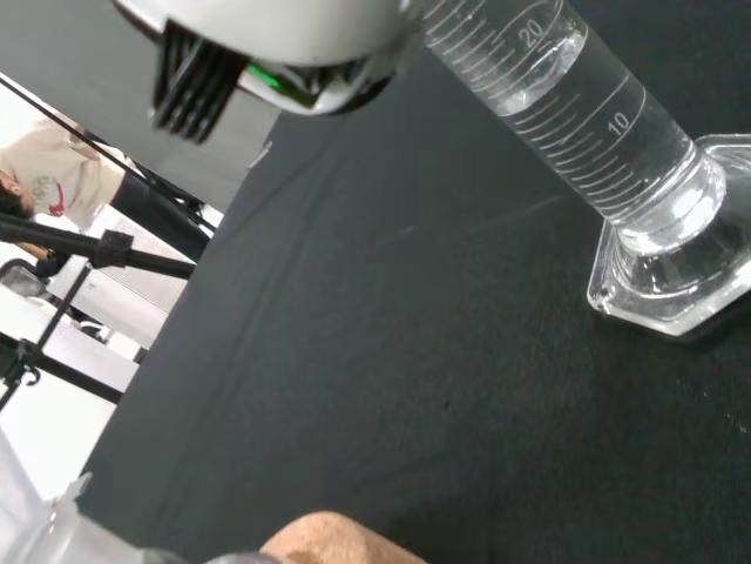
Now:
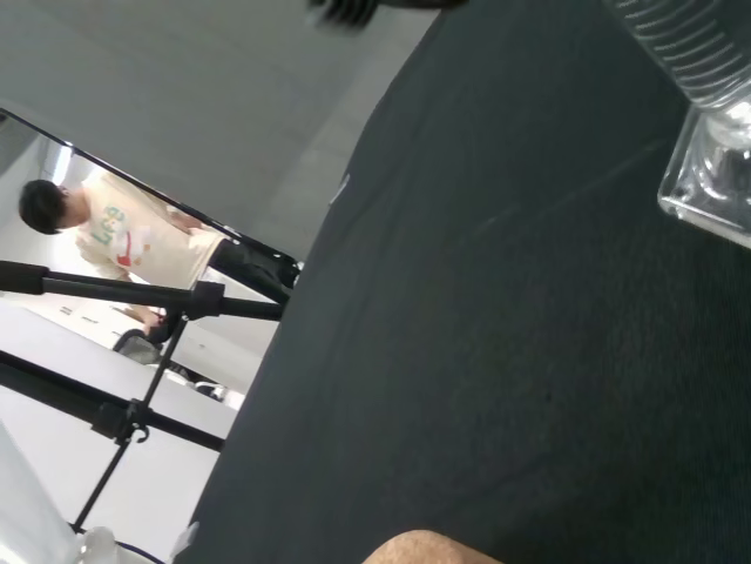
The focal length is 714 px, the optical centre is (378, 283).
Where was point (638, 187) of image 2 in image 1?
[540, 232]
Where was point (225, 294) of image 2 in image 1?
[133, 246]
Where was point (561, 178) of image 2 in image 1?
[476, 205]
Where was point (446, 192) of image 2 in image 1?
[370, 189]
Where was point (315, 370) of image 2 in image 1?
[224, 339]
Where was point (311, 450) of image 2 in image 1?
[217, 418]
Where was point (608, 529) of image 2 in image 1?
[481, 522]
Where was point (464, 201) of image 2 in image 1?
[386, 203]
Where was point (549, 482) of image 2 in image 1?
[438, 477]
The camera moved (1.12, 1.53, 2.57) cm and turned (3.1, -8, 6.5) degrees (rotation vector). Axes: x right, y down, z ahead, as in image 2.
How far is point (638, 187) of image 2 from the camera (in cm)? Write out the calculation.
Match in image 1: (540, 232)
Lens distortion: small
With the camera's turn undone = (540, 232) rotated by (-3.1, 8, -6.5) degrees = (643, 245)
Parallax in y = 245 - 187 = 58 px
Pixels from centre = 245 - 283 = -38 px
Depth = (focal length · move down - pixels from centre · move ahead) / parallax = (714 · 1.53 - (-38) · 2.57) / 58 = (1092.42 - (-97.66)) / 58 = 1190.08 / 58 = 20.5 cm
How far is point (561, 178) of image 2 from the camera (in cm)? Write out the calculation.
Match in image 1: (476, 205)
Lens distortion: small
With the camera's turn undone = (476, 205) rotated by (-3.1, 8, -6.5) degrees = (572, 226)
Parallax in y = 226 - 178 = 48 px
Pixels from centre = 226 - 283 = -57 px
Depth = (focal length · move down - pixels from centre · move ahead) / parallax = (714 · 1.53 - (-57) · 2.57) / 48 = (1092.42 - (-146.49)) / 48 = 1238.91 / 48 = 25.8 cm
